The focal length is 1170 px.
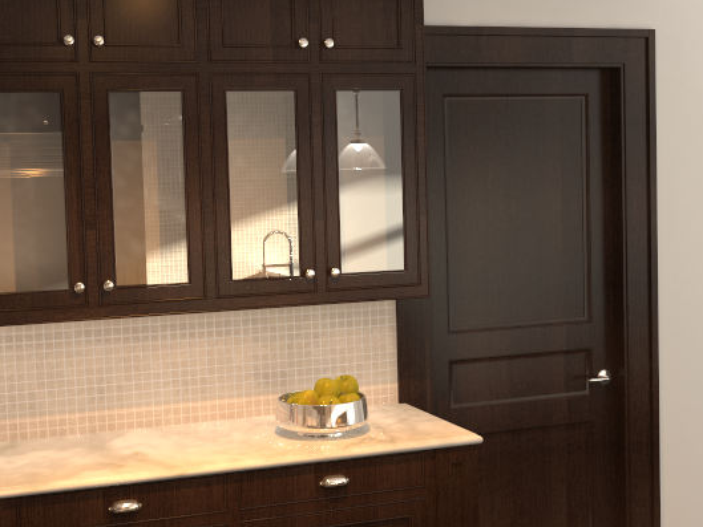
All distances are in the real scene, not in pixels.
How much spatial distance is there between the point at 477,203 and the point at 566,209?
40 cm

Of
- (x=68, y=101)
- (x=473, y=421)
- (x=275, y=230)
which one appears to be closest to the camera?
(x=68, y=101)

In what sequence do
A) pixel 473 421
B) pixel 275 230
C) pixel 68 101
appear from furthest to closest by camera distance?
pixel 473 421, pixel 275 230, pixel 68 101

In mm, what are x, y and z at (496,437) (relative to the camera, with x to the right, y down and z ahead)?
(581, 699, 4746)

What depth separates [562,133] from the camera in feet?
15.7

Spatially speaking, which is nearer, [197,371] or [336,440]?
[336,440]

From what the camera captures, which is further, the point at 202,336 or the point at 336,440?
the point at 202,336

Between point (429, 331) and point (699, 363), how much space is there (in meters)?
1.26

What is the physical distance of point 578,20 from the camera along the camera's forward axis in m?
4.66

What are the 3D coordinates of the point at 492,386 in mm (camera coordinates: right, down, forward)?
(563, 494, 4722)

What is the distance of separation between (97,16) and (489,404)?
2.17 m

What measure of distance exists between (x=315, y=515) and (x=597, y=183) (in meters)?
1.93

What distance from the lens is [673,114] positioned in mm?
4846

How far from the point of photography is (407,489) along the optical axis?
3.84 meters

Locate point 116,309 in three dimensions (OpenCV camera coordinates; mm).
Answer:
(-759, 150, 3765)

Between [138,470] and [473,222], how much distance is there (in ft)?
5.81

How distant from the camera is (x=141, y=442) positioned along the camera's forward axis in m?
3.90

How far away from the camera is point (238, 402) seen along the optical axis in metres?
4.24

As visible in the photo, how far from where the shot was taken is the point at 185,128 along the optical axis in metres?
3.81

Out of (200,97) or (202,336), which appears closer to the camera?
(200,97)

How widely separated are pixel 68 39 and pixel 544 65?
1.91 meters

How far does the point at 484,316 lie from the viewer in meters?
4.69

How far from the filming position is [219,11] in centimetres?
383
